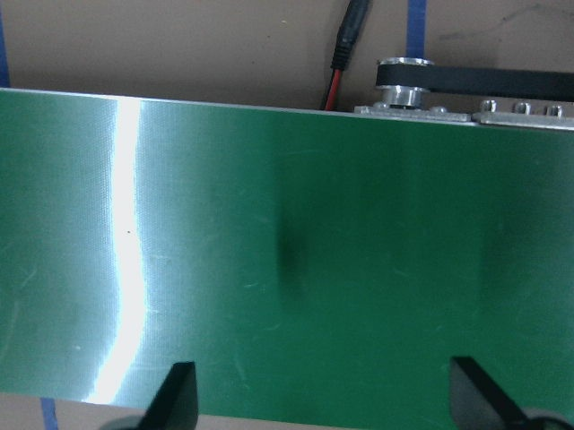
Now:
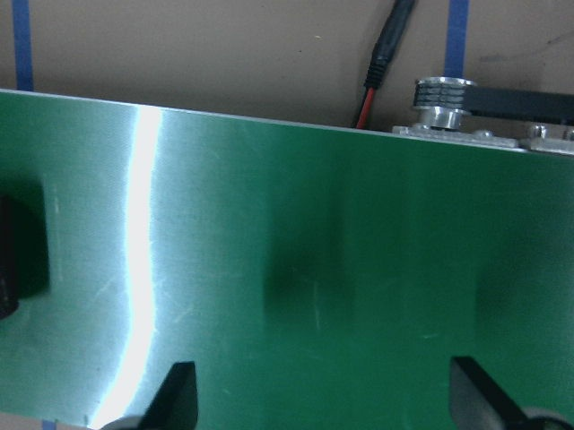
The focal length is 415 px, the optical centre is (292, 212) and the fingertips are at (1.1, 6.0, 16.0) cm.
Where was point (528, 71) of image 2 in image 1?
[485, 47]
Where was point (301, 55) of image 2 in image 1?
[270, 41]
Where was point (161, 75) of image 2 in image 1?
[138, 65]
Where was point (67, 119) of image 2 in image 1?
[46, 113]
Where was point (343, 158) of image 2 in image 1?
[311, 138]
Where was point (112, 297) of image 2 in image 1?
[100, 282]
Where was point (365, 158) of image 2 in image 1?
[329, 137]
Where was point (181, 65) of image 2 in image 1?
[156, 55]
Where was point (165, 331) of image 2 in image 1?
[158, 312]
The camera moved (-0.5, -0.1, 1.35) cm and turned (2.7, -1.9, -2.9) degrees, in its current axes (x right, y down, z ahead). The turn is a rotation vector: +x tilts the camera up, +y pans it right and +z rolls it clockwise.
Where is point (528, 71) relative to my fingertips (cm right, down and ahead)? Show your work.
Match in image 1: (485, 47)
Lens distortion: small
Corrected for the turn = (485, 47) rotated by (-2.7, 1.9, 2.9) degrees = (506, 77)
Shift in x = 506 - 528 = -22 px
Pixels from centre = 506 - 292 = 214 px
Depth = (focal length * move right - pixels from centre * move ahead) / shift = (415 * (-0.5) - 214 * 1.35) / (-22) = (-207.5 - 288.9) / (-22) = -496.4 / (-22) = 22.6 cm
Right of the camera = (x - centre x) * depth / focal length = (528 - 292) * 22.6 / 415 = 12.9 cm
Down from the camera = (y - centre y) * depth / focal length = (71 - 212) * 22.6 / 415 = -7.7 cm
From the fingertips = (right, down, depth) - fingertips = (12.9, -7.7, 22.6) - (1.1, 6.0, 16.0) = (11.8, -13.7, 6.6) cm
Between the fingers? no
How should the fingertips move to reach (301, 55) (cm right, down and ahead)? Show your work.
Match in image 1: (270, 41)
Lens distortion: small
Corrected for the turn = (270, 41) rotated by (-2.7, 1.9, 2.9) degrees = (292, 63)
Shift in x = 292 - 301 = -9 px, too small to triangulate
Depth ≈ 22.8 cm
Right of the camera = (x - centre x) * depth / focal length = (301 - 292) * 22.8 / 415 = 0.5 cm
Down from the camera = (y - centre y) * depth / focal length = (55 - 212) * 22.8 / 415 = -8.6 cm
From the fingertips = (right, down, depth) - fingertips = (0.5, -8.6, 22.8) - (1.1, 6.0, 16.0) = (-0.6, -14.6, 6.8) cm
Between the fingers? no
